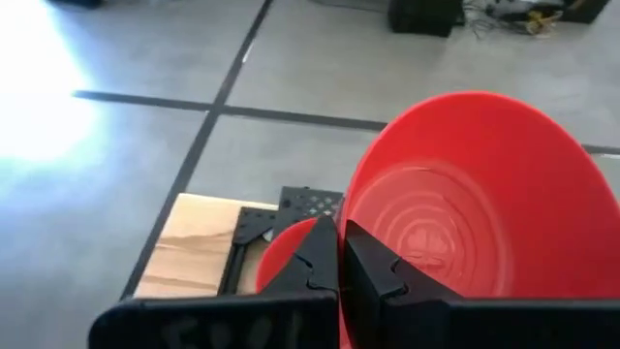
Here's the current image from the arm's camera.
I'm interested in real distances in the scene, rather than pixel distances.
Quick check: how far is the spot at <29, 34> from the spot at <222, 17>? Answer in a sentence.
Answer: distance from the spot at <29, 34> to the spot at <222, 17> is roughly 5 feet
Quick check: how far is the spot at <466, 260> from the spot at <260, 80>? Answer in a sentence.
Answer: distance from the spot at <466, 260> to the spot at <260, 80> is roughly 7 feet
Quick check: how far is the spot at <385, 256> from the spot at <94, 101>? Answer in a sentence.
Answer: distance from the spot at <385, 256> to the spot at <94, 101> is roughly 8 feet
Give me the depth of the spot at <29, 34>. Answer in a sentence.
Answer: The depth of the spot at <29, 34> is 8 feet.
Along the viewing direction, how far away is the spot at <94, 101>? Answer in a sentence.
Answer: The spot at <94, 101> has a depth from the camera of 6 feet.
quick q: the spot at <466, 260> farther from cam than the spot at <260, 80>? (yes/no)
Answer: No.
